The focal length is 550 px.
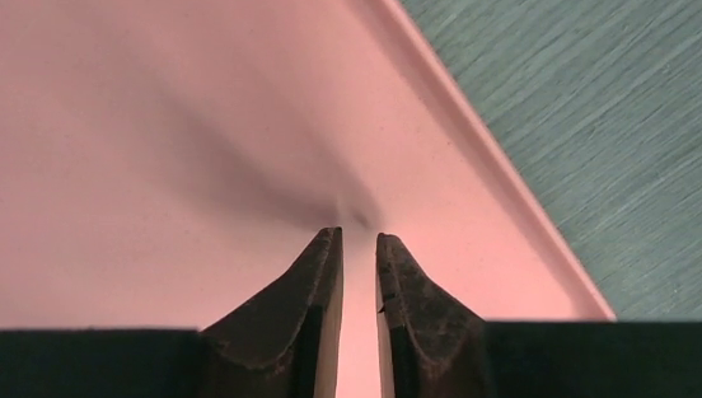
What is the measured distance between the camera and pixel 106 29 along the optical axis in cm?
12.2

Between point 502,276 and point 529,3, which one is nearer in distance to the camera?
point 529,3

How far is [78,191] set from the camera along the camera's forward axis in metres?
0.143

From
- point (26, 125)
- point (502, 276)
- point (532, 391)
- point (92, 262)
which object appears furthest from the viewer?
point (502, 276)

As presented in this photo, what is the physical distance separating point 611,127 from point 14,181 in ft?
0.528

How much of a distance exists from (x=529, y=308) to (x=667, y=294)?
0.174 ft

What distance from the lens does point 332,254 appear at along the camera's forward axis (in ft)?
0.416

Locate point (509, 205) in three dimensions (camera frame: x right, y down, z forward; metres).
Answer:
(0.048, 0.002, 0.164)

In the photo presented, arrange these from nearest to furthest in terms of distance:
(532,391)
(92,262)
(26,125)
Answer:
(532,391) < (26,125) < (92,262)

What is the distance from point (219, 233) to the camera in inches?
6.11

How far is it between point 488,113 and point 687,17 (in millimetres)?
58

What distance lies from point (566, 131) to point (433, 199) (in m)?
0.042

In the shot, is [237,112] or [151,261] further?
[151,261]

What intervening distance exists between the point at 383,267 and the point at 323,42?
56 mm

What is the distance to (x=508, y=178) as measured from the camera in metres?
0.159

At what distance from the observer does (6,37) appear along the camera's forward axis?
4.75 inches

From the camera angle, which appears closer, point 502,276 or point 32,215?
point 32,215

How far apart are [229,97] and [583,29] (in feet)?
0.300

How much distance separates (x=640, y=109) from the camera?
0.153 metres

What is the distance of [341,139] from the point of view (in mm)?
144

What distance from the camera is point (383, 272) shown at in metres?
0.112

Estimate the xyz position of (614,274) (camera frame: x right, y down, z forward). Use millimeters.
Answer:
(90, 26, 186)

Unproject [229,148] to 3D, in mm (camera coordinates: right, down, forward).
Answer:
(-31, -13, 142)
